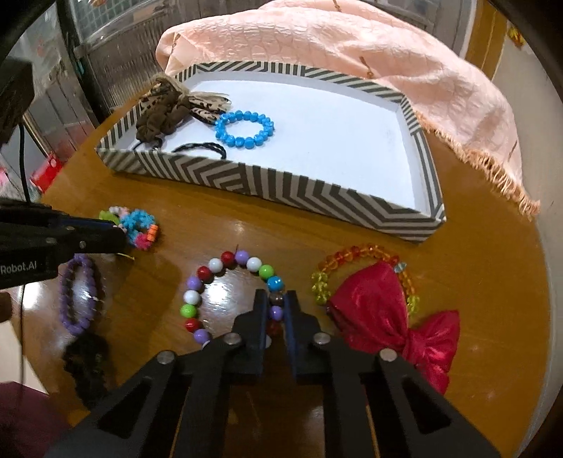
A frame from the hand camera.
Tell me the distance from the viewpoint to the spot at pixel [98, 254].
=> The camera is 14.5cm from the spot at pixel [98, 254].
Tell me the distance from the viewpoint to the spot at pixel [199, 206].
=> The camera is 16.4cm from the spot at pixel [199, 206].
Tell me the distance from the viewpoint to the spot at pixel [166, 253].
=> The camera is 14.6cm from the spot at pixel [166, 253].
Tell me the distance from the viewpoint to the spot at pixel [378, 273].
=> The camera is 11.0cm from the spot at pixel [378, 273].
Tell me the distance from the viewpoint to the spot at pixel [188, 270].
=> The camera is 14.0cm from the spot at pixel [188, 270].
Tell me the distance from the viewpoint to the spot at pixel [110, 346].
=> The camera is 11.2cm from the spot at pixel [110, 346].
